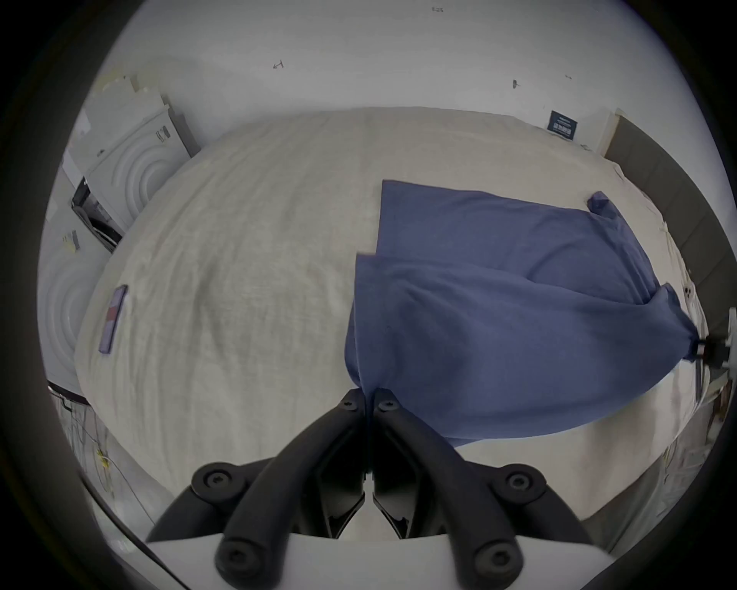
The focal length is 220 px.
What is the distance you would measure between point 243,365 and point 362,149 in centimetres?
43.5

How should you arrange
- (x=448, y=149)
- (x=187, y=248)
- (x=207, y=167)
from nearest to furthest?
(x=187, y=248)
(x=448, y=149)
(x=207, y=167)

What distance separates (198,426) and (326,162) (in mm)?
467

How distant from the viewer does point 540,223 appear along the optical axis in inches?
9.82

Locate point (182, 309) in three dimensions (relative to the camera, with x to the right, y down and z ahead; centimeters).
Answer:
(-26.7, 2.0, 23.7)

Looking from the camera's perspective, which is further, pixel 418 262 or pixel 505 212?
pixel 505 212

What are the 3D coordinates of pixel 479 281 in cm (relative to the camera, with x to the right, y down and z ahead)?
(11.4, -1.5, 20.7)

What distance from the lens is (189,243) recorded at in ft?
0.980

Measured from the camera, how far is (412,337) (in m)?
0.189

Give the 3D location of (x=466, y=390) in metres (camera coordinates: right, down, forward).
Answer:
(0.083, 0.081, 0.163)

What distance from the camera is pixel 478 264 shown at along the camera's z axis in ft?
0.727

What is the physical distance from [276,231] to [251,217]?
72mm

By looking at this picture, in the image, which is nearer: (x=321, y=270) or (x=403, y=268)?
(x=403, y=268)

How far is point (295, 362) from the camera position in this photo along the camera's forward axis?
19.9 centimetres

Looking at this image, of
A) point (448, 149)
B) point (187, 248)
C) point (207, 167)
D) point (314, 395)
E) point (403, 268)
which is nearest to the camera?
point (314, 395)

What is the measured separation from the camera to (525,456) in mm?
137

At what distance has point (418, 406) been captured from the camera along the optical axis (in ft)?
0.532

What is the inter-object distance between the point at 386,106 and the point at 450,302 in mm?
915

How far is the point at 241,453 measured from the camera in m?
0.156

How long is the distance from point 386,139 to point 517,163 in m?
0.301

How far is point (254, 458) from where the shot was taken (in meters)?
0.155

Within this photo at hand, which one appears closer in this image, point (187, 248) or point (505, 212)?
point (505, 212)

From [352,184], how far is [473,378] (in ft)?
1.029
